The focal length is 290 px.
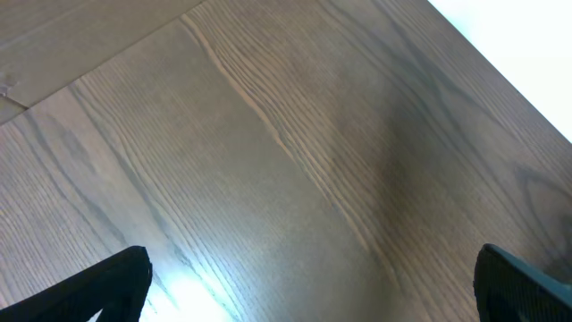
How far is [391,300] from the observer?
38.2cm

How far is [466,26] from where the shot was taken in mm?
483

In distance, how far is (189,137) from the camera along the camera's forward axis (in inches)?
16.29

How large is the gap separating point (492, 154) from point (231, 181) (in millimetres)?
394

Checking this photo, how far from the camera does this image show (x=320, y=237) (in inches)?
15.53

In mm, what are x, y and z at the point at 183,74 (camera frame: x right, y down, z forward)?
(-156, -131, 435)

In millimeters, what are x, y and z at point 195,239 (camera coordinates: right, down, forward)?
(-122, 103, 383)

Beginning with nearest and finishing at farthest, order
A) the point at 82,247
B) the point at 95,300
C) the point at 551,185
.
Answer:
the point at 95,300 → the point at 82,247 → the point at 551,185

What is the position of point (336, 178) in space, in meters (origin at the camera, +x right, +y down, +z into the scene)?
(0.069, 0.024, 0.414)

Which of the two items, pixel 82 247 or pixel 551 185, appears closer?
pixel 82 247

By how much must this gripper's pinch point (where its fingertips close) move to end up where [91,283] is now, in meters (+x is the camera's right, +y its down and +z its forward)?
(-0.049, -0.003, -0.022)

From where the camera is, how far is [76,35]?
1.436ft

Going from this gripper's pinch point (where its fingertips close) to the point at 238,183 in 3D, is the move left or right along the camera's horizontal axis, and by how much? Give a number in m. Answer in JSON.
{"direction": "left", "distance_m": 0.068}

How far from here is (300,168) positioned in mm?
414

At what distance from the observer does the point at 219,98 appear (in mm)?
430

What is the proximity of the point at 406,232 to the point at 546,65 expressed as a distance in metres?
0.354

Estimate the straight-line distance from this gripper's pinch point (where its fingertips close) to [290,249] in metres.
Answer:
0.305

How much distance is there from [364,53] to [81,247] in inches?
19.31

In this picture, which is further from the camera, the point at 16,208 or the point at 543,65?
the point at 543,65

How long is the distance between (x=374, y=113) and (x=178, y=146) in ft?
0.958

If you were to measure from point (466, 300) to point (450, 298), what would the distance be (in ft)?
1.241

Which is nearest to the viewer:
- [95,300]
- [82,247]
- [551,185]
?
[95,300]

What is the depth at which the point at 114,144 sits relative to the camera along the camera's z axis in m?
0.405

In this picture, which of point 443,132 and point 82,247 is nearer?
point 82,247

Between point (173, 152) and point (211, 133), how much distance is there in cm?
5.8

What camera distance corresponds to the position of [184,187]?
398 millimetres

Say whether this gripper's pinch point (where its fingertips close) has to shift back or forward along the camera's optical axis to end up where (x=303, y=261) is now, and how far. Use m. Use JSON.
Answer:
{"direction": "forward", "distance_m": 0.291}
